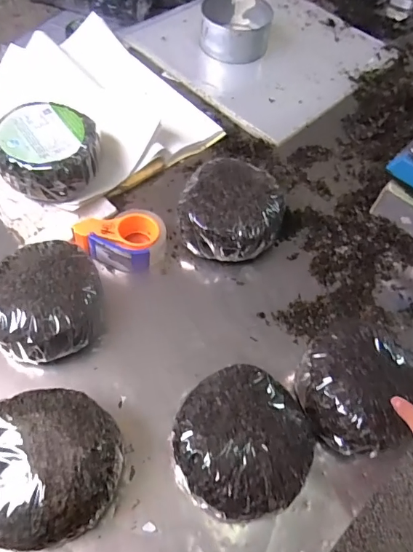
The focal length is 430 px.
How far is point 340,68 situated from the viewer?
114.5 cm

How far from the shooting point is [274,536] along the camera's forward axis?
1.925 feet

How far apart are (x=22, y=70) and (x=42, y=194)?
412 mm

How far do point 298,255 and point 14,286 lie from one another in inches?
20.28

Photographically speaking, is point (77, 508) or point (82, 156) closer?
point (77, 508)

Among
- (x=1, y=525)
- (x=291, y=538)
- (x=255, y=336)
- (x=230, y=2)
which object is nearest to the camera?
(x=1, y=525)

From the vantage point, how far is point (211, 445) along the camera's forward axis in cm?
55.0

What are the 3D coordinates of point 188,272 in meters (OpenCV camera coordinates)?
(-0.034, -0.006, 0.816)

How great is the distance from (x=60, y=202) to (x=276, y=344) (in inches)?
18.94

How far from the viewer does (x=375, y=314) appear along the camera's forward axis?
0.78 m

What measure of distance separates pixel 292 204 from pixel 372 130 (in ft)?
1.01

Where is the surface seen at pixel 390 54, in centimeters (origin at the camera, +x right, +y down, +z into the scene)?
(50.5, -60.7, 118.2)

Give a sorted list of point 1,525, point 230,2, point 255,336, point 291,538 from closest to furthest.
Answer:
point 1,525 < point 291,538 < point 255,336 < point 230,2

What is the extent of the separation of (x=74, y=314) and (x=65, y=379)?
0.374 feet

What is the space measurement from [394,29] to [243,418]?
1271mm

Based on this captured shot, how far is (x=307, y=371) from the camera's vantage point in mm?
651

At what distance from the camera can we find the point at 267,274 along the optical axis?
82.5 cm

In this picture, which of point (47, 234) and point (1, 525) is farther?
point (47, 234)

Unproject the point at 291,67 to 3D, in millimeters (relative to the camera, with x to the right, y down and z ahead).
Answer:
(232, -570, 1176)

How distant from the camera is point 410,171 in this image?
0.77 metres

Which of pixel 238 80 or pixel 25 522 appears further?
pixel 238 80

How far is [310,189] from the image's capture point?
3.060 ft

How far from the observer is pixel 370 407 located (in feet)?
1.95
